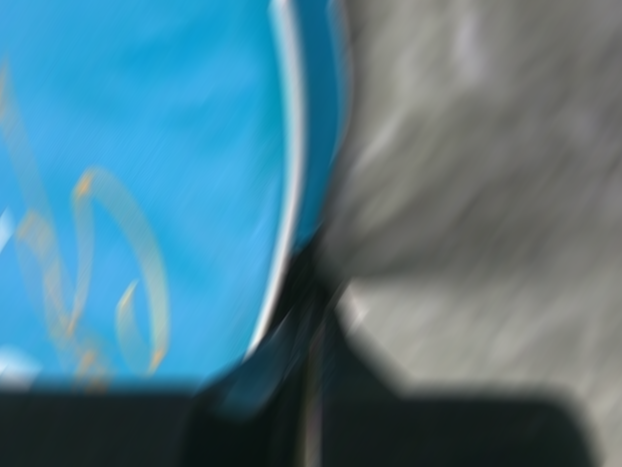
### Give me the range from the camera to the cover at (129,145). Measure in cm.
About 15.1 centimeters

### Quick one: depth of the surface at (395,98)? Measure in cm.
About 12.1 centimeters

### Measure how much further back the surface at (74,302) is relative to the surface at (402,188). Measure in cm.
About 6.6 centimeters

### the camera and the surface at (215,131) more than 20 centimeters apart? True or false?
False

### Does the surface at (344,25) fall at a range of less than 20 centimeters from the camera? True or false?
True

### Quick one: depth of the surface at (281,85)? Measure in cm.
About 12.1 centimeters

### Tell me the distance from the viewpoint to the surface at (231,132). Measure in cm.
About 13.4 centimeters

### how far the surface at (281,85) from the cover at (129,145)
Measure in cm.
About 6.0 centimeters

